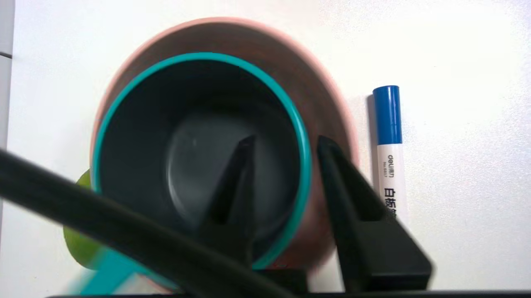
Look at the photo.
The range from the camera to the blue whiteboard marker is 170 millimetres.
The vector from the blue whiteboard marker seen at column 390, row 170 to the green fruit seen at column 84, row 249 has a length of 212 millimetres.
